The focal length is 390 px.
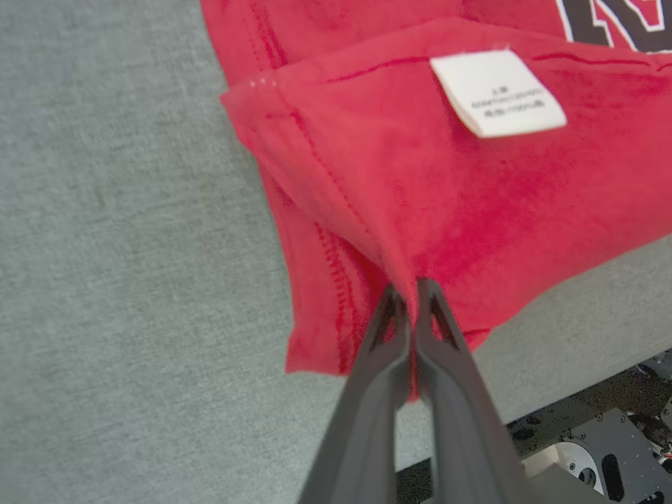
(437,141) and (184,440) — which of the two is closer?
(437,141)

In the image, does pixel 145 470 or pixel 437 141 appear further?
pixel 145 470

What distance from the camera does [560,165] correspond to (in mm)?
132

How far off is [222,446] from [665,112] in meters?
0.211

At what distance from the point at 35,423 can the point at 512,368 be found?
0.549 ft

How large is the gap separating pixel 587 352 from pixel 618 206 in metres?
0.074

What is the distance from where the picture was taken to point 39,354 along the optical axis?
13.1cm

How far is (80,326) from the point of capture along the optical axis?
0.131m

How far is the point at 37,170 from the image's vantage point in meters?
0.125

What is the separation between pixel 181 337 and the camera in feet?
0.444

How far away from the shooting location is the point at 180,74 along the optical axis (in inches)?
5.01

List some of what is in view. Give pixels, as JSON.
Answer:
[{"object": "white label", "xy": [497, 92]}]

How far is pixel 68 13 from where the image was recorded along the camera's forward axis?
12.4cm

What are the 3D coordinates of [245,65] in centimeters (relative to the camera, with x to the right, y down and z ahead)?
(-2.8, -5.8, 12.5)

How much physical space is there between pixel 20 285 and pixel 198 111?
0.072 m

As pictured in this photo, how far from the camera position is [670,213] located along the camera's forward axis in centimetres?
13.3

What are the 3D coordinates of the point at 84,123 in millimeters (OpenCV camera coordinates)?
(-73, -38, 125)
